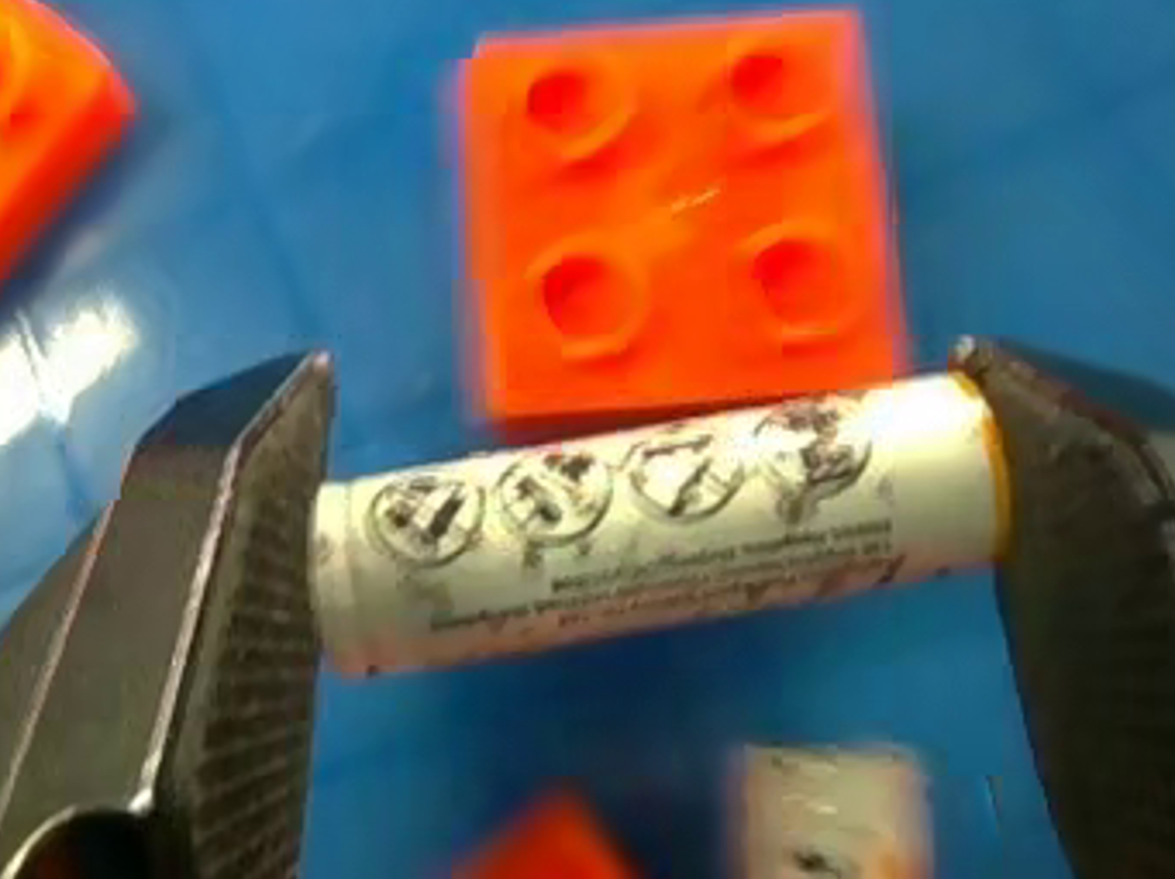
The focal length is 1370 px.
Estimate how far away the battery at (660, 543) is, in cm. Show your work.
Actual span ≈ 1.4 cm
Edges: (640, 429), (675, 622)
Apparent span = √((675 - 640)² + (622 - 429)²) = 196 px
Depth = focal length × actual span / apparent span = 1370 × 1.4 / 196 = 9.8 cm
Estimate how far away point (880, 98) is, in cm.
13.5
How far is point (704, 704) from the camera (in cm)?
12.0
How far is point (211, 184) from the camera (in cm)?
13.5
